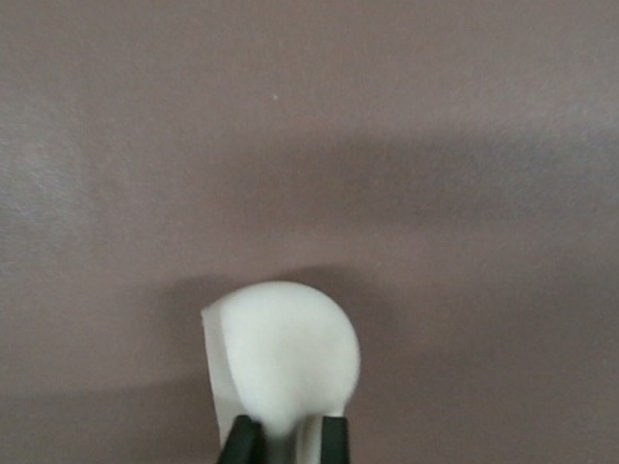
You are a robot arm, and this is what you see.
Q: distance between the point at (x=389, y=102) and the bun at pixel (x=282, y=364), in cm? ~9.4 centimetres
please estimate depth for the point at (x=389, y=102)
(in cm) Looks like 19.3 centimetres.
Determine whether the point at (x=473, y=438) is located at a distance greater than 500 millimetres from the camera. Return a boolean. false
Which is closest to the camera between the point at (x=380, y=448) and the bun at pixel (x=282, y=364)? Pretty sure it's the bun at pixel (x=282, y=364).
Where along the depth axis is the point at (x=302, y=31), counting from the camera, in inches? Its depth is about 7.4 inches.
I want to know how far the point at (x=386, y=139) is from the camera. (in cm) About 19.4 centimetres from the camera.
